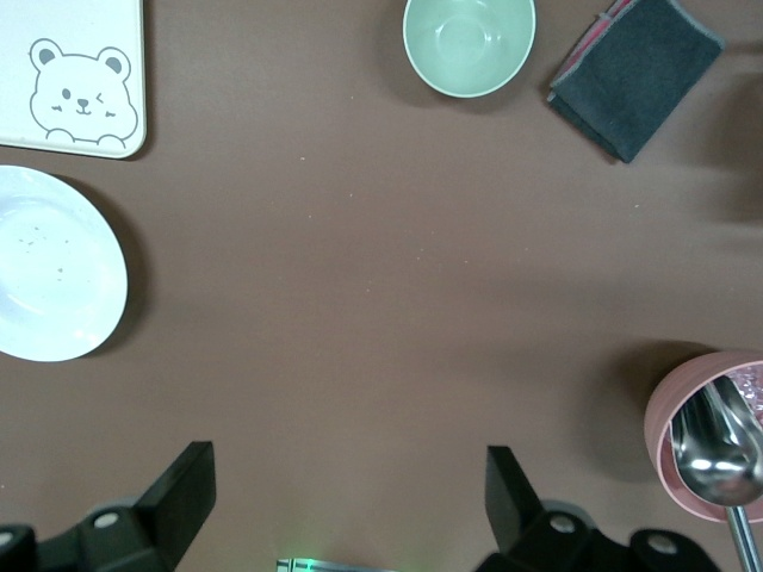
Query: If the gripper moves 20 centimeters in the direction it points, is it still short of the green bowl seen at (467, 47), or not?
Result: Yes.
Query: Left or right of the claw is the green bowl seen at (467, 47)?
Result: Right.
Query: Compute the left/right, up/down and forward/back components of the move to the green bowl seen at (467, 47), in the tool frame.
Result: 9.7 centimeters to the right, 26.5 centimeters up and 32.8 centimeters forward.
